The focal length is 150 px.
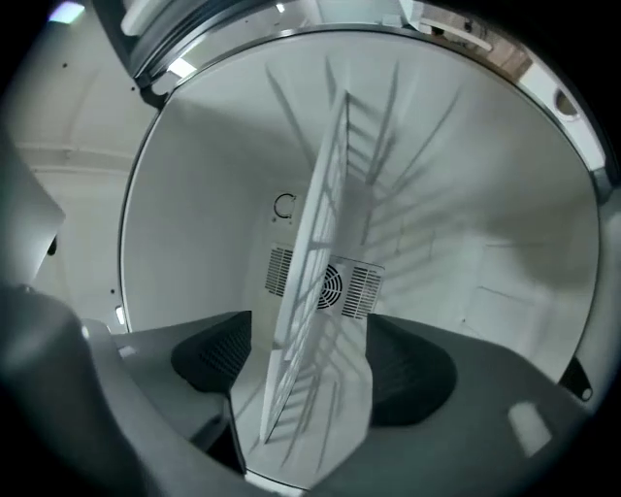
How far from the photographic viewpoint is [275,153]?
0.180m

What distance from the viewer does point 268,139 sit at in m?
0.149

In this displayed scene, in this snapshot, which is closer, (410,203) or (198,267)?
(198,267)

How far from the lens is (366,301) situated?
0.736 ft

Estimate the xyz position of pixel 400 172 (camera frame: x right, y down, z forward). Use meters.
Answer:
(0.112, -0.091, 0.153)

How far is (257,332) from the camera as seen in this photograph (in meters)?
0.261

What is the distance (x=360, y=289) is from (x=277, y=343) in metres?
0.187

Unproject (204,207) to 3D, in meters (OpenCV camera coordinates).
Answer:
(-0.129, -0.048, 0.156)

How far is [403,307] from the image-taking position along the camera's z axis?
21.2 centimetres

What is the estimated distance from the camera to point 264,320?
25.8cm

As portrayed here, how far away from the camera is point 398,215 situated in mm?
213

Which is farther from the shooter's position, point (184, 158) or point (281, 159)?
point (281, 159)

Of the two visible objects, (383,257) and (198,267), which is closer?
(198,267)

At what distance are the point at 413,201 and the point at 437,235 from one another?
0.070 meters

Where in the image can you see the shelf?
(316, 260)

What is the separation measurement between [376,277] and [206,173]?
28.0 cm

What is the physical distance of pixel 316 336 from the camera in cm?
23.4

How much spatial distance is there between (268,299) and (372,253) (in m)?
0.198
